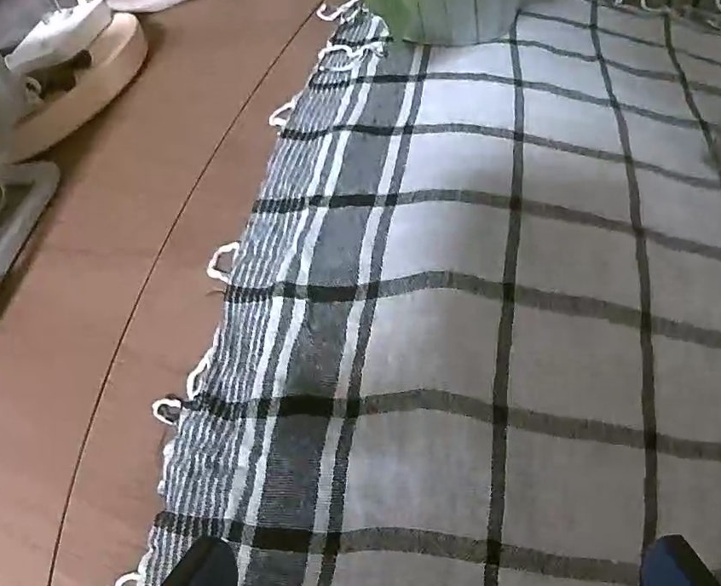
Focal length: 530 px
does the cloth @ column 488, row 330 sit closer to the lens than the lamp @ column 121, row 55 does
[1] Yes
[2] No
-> 1
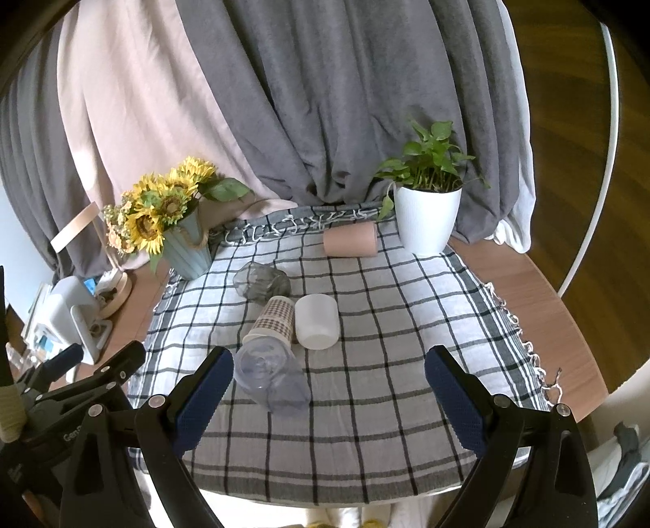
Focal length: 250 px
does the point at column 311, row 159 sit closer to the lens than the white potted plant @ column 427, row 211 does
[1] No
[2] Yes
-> 1
